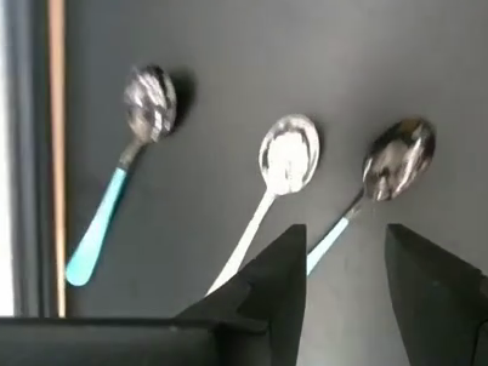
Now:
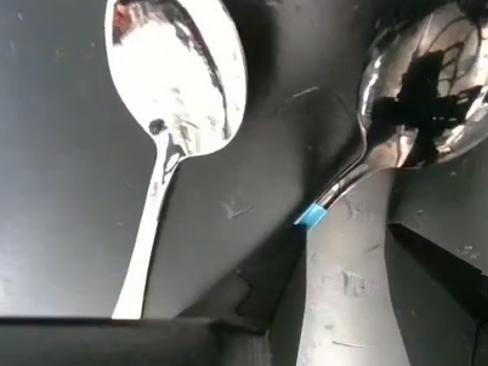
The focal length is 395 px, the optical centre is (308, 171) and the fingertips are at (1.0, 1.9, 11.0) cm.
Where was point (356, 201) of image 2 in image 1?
[359, 219]
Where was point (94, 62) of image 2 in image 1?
[245, 153]
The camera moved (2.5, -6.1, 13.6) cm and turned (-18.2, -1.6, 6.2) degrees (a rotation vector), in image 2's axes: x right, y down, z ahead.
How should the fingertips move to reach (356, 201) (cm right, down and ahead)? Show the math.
In image 1: (359, 219)
Lens distortion: small
With the camera's turn undone = (359, 219) rotated by (18.2, 1.6, -6.2) degrees = (369, 86)
Shift in y = 86 - 201 = -115 px
Pixels from centre = 86 - 171 = -85 px
Depth = (focal length · move down - pixels from centre · move ahead) / shift = (395 · (-6.1) - (-85) · 13.6) / (-115) = (-2409.5 - (-1156)) / (-115) = -1253.5 / (-115) = 10.9 cm
Right of the camera = (x - centre x) · depth / focal length = (356 - 308) · 10.9 / 395 = 1.3 cm
Down from the camera = (y - centre y) · depth / focal length = (201 - 171) · 10.9 / 395 = 0.8 cm
From the fingertips = (right, down, depth) - fingertips = (1.3, 0.8, 10.9) - (1.0, 1.9, 11.0) = (0.3, -1.1, -0.1) cm
Is that point where the fingertips would close? maybe
